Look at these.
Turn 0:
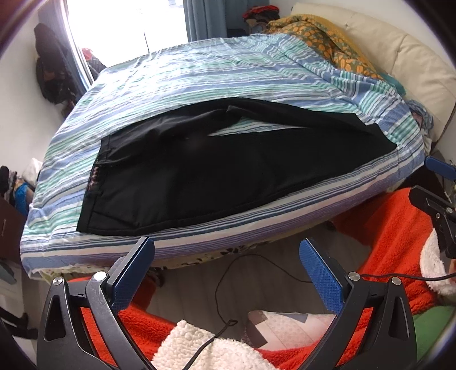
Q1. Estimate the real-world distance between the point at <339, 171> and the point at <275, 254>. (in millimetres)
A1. 520 mm

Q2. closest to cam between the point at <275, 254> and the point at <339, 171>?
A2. the point at <339, 171>

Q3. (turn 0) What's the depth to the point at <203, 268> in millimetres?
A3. 726 mm

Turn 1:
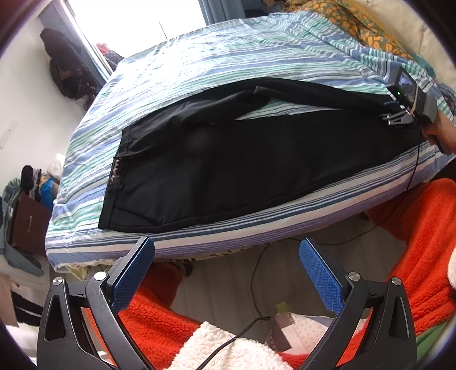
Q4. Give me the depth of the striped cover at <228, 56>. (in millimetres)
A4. 631 mm

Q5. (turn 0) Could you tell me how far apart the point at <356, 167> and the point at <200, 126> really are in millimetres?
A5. 423 mm

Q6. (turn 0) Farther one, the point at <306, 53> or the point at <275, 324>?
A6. the point at <306, 53>

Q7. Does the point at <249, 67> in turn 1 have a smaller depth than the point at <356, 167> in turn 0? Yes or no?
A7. no

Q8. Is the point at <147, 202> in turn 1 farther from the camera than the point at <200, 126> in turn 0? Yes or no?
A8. no

